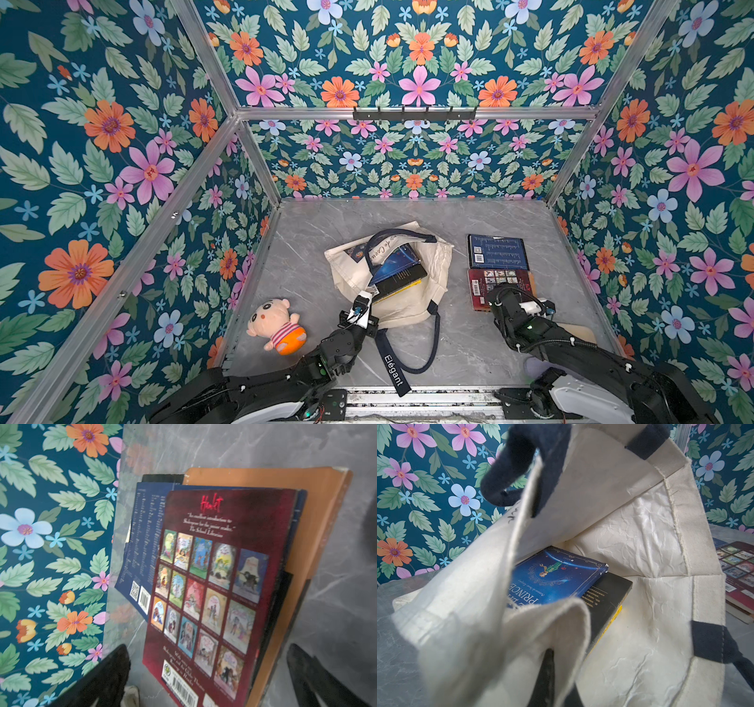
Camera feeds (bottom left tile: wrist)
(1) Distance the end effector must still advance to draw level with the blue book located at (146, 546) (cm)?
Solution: About 16.3 centimetres.
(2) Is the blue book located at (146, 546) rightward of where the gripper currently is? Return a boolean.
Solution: False
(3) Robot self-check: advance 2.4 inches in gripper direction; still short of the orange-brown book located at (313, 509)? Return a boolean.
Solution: False
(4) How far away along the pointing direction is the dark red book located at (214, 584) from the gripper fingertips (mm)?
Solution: About 46 millimetres.
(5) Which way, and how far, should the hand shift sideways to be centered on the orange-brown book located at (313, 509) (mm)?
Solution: Right 68 millimetres.
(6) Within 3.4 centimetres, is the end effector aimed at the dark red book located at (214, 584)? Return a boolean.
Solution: True
